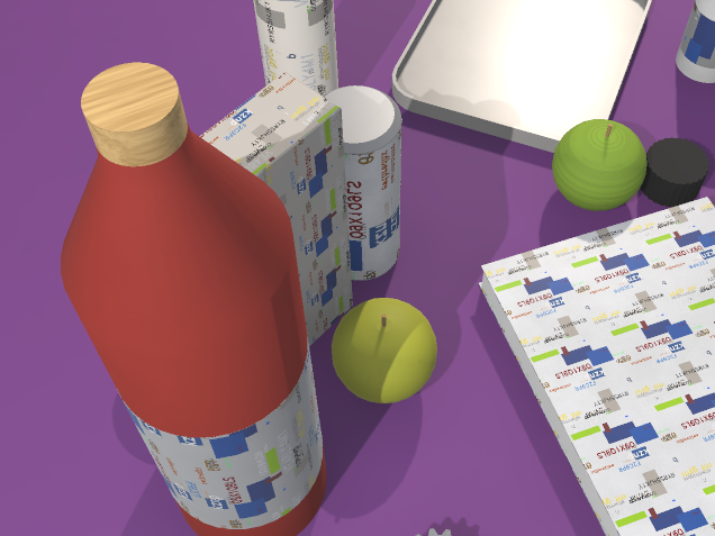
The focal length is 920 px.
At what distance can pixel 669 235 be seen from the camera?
2.005 ft

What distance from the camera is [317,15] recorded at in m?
0.607

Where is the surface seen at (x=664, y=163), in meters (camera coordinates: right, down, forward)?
(0.214, -0.073, 0.641)

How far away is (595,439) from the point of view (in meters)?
0.529

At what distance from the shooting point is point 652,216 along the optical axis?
0.620 metres

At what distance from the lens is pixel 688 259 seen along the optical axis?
600mm

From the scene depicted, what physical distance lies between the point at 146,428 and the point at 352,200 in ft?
0.664

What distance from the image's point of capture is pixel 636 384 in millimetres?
549

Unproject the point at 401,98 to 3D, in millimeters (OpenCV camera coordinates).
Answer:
(34, -129, 707)

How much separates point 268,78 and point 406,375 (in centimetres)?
25.4

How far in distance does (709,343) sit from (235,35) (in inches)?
17.49

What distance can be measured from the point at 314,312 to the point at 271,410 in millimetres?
178

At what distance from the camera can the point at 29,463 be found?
55.4 centimetres

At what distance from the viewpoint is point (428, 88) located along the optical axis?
0.721m

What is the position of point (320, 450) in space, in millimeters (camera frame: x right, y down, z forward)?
(-20, 98, 498)

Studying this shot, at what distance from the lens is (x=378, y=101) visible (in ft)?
1.743

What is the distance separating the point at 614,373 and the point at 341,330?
16.7cm
